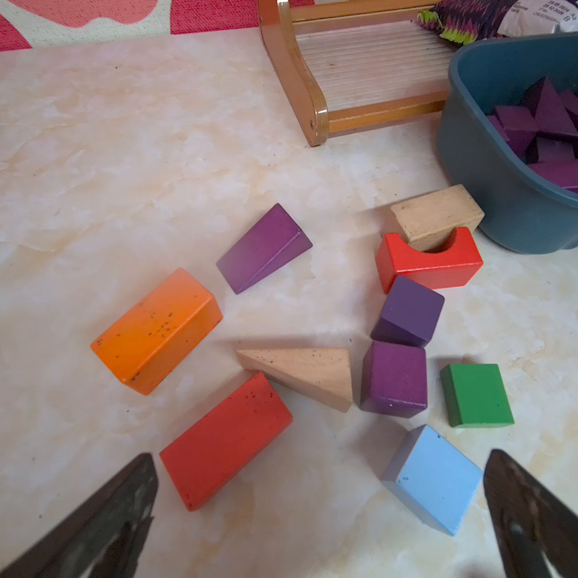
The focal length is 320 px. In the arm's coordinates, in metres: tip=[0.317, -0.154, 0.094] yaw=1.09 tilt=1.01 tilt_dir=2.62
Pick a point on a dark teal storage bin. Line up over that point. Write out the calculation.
Dark teal storage bin: pixel (497, 75)
Going straight down, the gripper lands at: (308, 475)
Gap right in the picture ≈ 0.149 m
Gap up in the picture ≈ 0.258 m
Picture right, in the arm's axes = (cos(yaw), sin(yaw)) = (cos(1.09), sin(1.09)) = (0.462, 0.887)
Picture up, in the arm's axes = (-sin(yaw), cos(yaw)) = (-0.887, 0.462)
Move = gap right × picture right + gap up × picture up = 0.149 × (0.462, 0.887) + 0.258 × (-0.887, 0.462) = (-0.160, 0.251) m
New position = tip + move = (0.317, -0.154) + (-0.160, 0.251) = (0.157, 0.097) m
Distance to move = √((-0.160)² + 0.251²) = 0.298 m
Lined up to begin with (within 0.02 m)? 0.298 ≥ 0.02, so no
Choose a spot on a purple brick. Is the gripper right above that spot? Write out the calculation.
Purple brick: pixel (272, 243)
Going straight down, the gripper lands at: (308, 475)
Gap right in the picture ≈ -0.025 m
Gap up in the picture ≈ 0.123 m
Picture right, in the arm's axes = (cos(yaw), sin(yaw)) = (cos(1.09), sin(1.09)) = (0.462, 0.887)
Picture up, in the arm's axes = (-sin(yaw), cos(yaw)) = (-0.887, 0.462)
Move = gap right × picture right + gap up × picture up = -0.025 × (0.462, 0.887) + 0.123 × (-0.887, 0.462) = (-0.121, 0.035) m
New position = tip + move = (0.317, -0.154) + (-0.121, 0.035) = (0.196, -0.119) m
Distance to move = √((-0.121)² + 0.035²) = 0.126 m
Lined up (within 0.02 m)? 0.126 ≥ 0.02, so no
